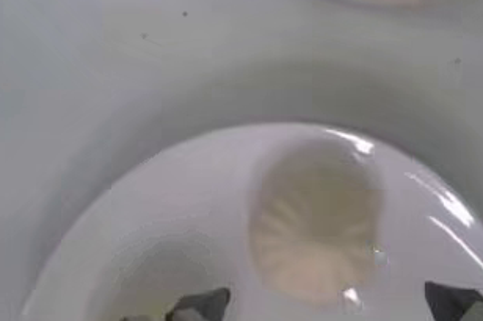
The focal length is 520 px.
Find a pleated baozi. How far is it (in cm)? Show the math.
Position in the image: (315, 221)
Opposite edges: (309, 303), (321, 142)
Apparent size = √((321 − 309)² + (303 − 142)²) = 161 px
True size ≈ 9.9 cm
Distance = focal length × true size / apparent size = 520 × 9.9 / 161 = 32.0 cm
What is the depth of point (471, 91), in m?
0.364
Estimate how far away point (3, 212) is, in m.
0.312
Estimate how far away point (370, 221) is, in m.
0.315
